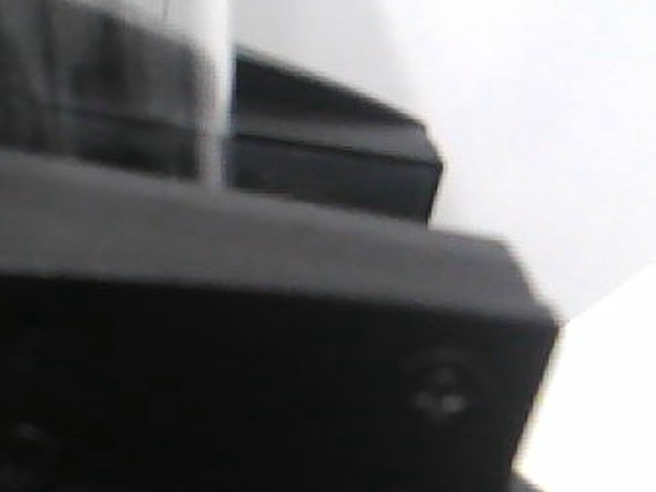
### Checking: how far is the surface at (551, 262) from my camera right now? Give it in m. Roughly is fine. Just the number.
0.74

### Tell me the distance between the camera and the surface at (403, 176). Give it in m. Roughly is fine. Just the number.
0.13

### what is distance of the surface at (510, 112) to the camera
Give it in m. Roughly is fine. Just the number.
0.73

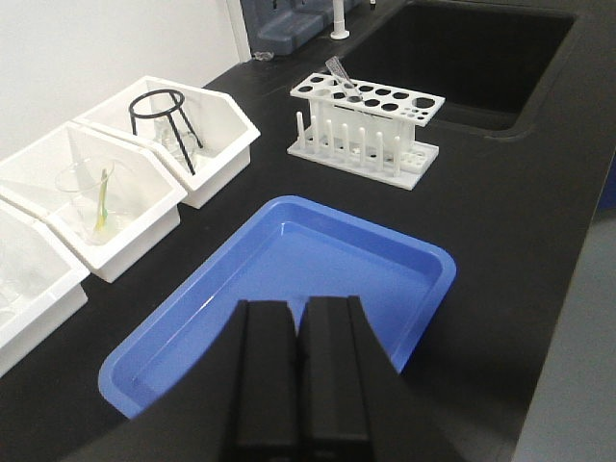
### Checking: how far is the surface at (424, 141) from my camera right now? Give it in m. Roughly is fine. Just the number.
0.75

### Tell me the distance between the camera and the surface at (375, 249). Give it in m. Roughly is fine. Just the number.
0.58

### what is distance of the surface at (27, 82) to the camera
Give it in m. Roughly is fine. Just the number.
0.70

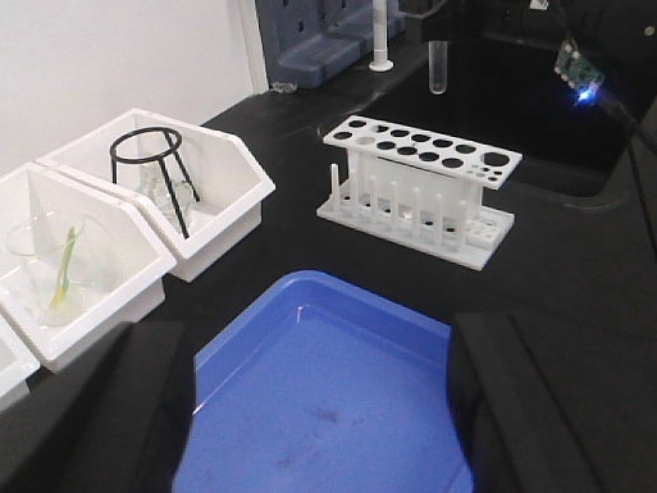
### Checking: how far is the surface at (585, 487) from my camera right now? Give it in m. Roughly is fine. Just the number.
0.08

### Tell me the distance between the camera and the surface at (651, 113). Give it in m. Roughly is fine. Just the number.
0.92

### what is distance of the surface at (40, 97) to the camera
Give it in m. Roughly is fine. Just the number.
0.78

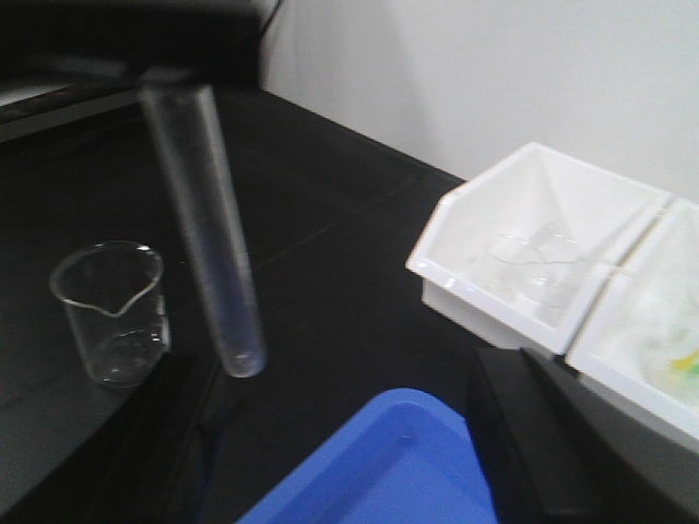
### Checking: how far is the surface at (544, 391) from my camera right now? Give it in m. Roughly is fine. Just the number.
0.09

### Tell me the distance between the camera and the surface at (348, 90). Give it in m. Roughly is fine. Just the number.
0.83

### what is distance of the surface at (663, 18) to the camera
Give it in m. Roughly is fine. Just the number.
0.53

